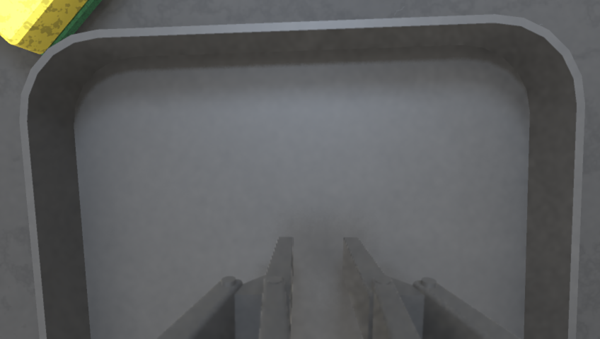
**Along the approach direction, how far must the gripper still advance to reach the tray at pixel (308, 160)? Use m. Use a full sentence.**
For the fingertips to be even with the tray at pixel (308, 160), the arm must advance 0.02 m.

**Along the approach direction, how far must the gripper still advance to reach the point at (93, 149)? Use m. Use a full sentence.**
For the fingertips to be even with the point at (93, 149), the arm must advance 0.03 m.

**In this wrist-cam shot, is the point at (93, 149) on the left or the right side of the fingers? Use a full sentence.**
Relative to my fingers, the point at (93, 149) is on my left.

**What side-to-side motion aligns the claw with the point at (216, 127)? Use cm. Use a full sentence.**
Compared with the fingertips, the point at (216, 127) sits off to the side by 6 cm left.

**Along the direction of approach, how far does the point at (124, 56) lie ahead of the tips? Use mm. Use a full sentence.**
Moving straight along its axis, the tool tip reaches the level of the point at (124, 56) after 24 mm.

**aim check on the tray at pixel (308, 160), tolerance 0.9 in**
No.

